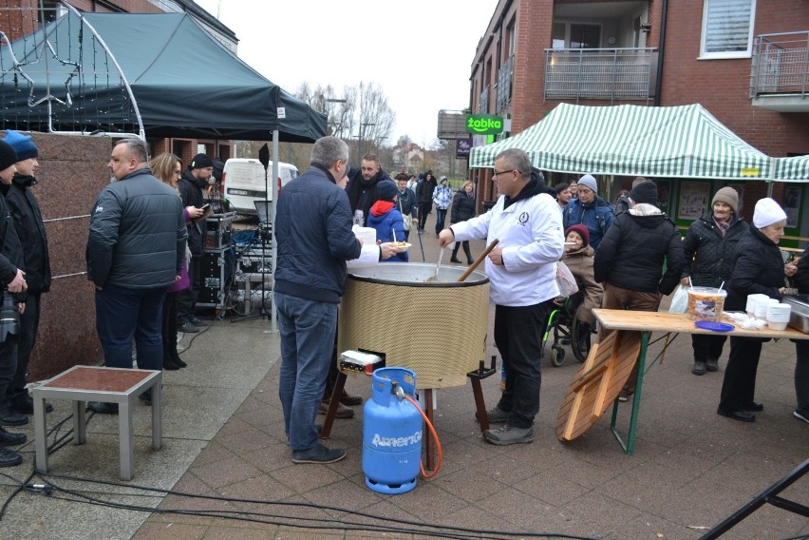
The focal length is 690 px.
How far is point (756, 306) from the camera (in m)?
4.88
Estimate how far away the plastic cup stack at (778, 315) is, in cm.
471.3
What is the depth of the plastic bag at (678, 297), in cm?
643.4
